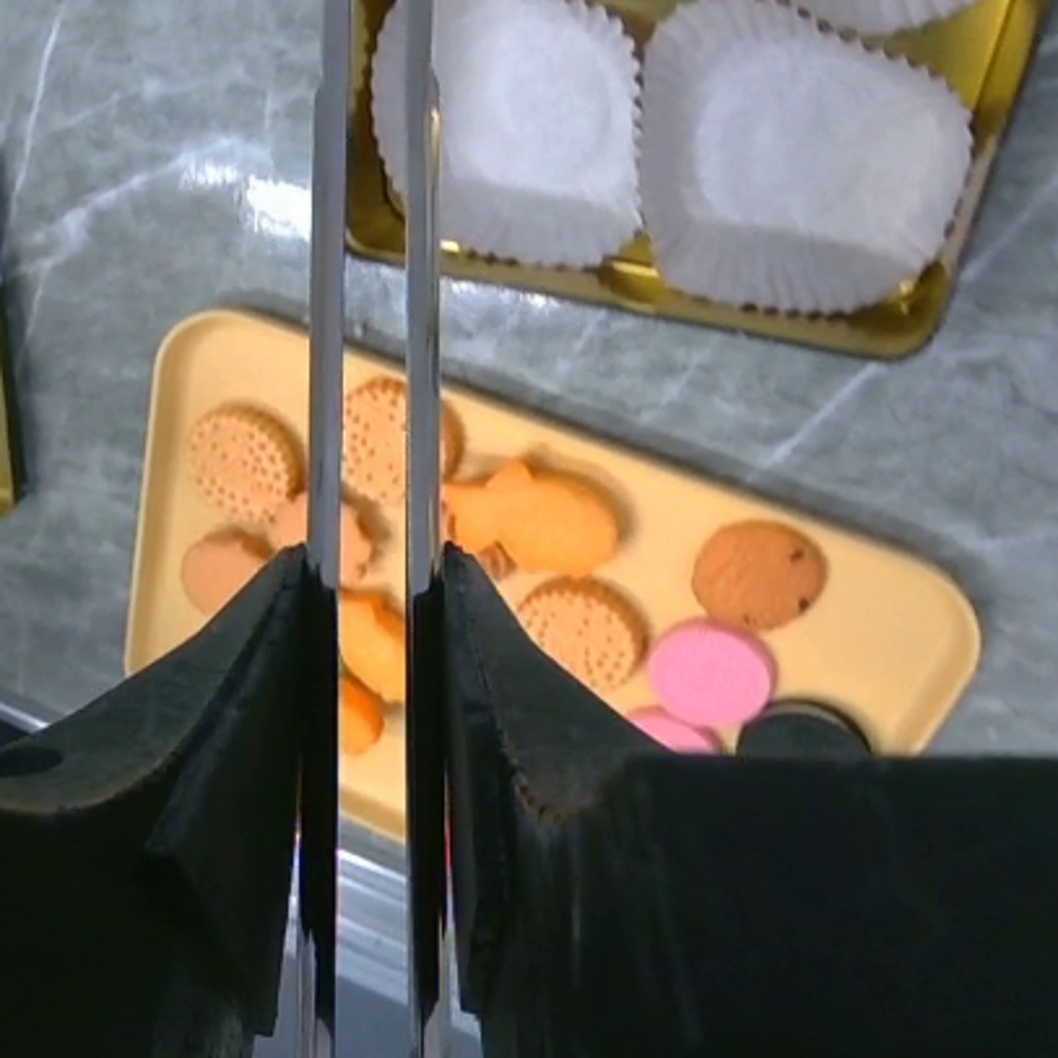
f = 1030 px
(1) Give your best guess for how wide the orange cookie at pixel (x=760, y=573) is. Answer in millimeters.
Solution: 42 millimeters
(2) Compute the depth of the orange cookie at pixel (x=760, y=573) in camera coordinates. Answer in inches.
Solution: 14 inches
